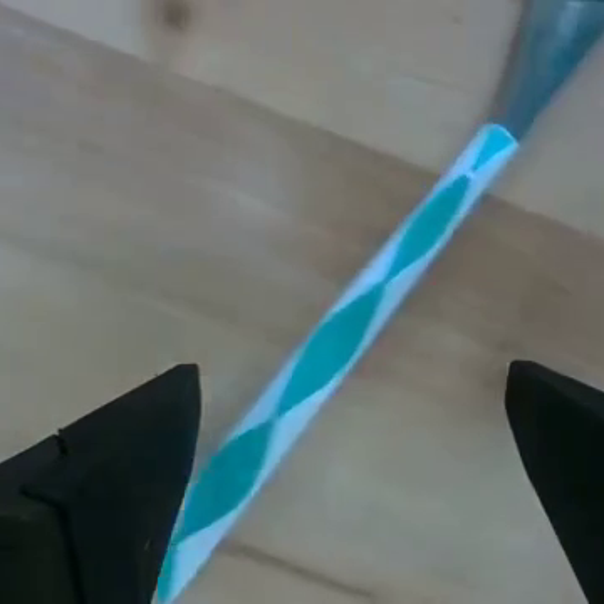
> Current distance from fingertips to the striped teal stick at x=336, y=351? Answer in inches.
0.5 in.
